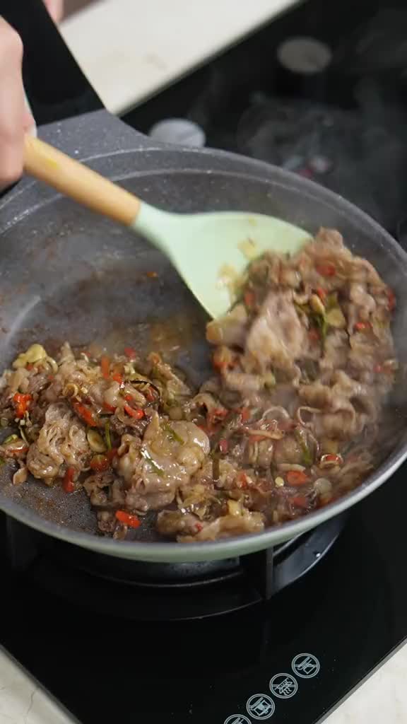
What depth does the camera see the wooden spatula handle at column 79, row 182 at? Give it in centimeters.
It's roughly 91.6 cm from the lens.
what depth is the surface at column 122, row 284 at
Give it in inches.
Somewhere near 41.6 in.
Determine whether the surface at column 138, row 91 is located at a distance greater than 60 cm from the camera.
yes
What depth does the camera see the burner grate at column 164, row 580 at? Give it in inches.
It's about 34.2 in away.
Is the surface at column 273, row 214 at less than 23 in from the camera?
no
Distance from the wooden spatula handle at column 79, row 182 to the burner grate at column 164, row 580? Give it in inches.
roughly 11.8 in
